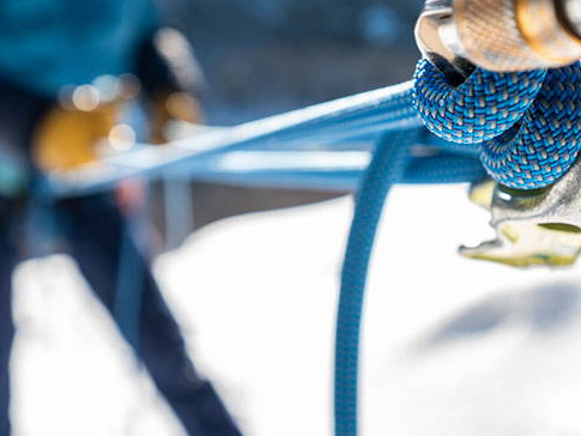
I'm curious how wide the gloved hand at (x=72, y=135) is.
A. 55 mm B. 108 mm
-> B
